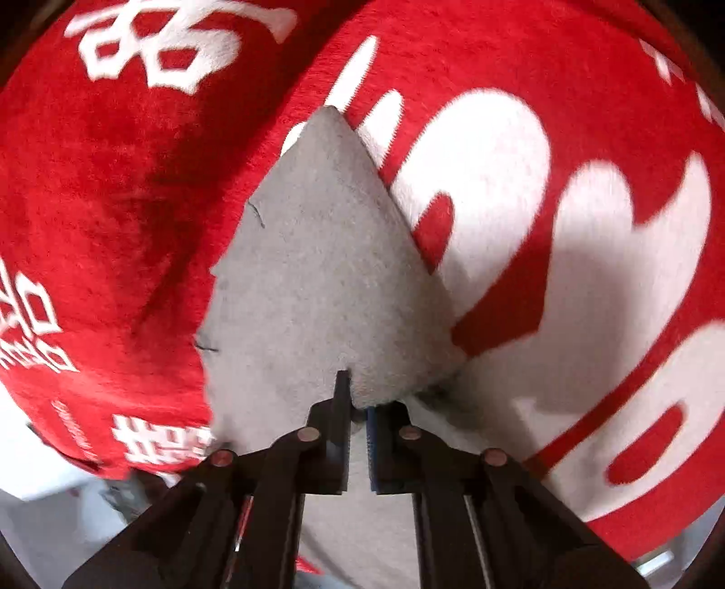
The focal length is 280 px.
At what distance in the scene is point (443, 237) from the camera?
117 millimetres

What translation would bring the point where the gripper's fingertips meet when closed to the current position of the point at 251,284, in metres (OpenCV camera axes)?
(-0.083, -0.055, 0.082)

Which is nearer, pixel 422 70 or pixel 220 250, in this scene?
pixel 422 70

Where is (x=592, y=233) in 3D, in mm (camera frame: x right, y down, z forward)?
(86, -27, 72)

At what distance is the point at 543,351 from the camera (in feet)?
0.302

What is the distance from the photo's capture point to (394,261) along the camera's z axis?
0.397 ft

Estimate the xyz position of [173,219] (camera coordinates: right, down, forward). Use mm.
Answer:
(-175, -84, 219)

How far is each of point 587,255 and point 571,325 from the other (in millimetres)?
27

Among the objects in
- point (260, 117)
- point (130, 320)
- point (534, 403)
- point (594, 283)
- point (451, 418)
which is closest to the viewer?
point (594, 283)

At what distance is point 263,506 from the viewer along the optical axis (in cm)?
5.0

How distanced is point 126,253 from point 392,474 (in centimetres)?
29.3

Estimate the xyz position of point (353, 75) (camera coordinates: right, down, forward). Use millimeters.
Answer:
(-2, -143, 129)

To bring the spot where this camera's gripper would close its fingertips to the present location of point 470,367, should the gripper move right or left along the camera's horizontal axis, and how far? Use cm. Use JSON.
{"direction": "right", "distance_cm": 5.0}

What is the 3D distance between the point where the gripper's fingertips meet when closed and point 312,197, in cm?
10.1

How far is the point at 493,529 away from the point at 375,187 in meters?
0.140

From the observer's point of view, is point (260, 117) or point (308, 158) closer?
point (308, 158)

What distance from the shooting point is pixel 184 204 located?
0.215 meters

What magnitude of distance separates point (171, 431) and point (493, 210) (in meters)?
0.768

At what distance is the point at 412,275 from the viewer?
12.2 centimetres

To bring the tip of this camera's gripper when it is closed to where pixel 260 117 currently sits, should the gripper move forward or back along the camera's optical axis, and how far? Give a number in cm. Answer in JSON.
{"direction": "forward", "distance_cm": 5.7}

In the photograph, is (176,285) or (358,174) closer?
(358,174)

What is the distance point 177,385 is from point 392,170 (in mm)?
477

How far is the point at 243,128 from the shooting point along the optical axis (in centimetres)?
18.7

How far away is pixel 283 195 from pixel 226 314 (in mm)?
147

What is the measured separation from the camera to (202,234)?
0.254 metres

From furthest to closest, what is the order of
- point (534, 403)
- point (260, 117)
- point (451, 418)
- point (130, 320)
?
point (130, 320), point (260, 117), point (451, 418), point (534, 403)

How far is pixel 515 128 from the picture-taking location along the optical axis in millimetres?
84
